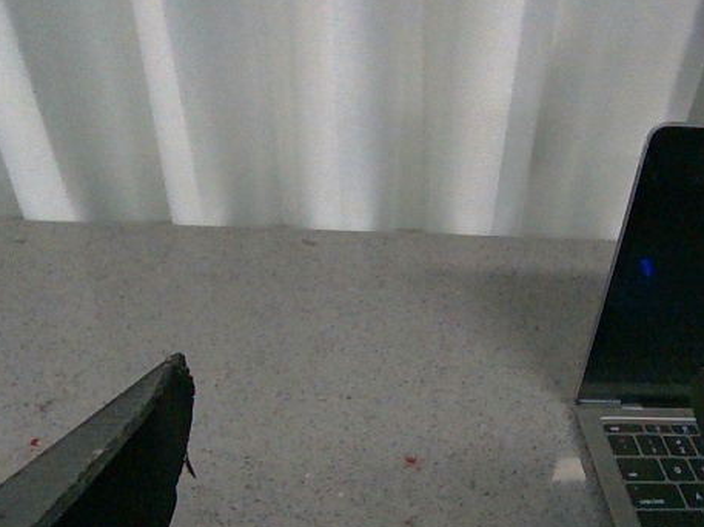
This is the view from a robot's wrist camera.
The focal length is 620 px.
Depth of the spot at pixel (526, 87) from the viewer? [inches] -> 21.3in.
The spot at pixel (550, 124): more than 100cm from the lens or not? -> No.
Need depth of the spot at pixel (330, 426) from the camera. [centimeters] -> 41.9cm.
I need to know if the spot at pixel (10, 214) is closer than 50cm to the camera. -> No.
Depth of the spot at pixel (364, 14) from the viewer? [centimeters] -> 51.9cm.
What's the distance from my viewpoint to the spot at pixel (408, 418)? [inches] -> 16.8in.
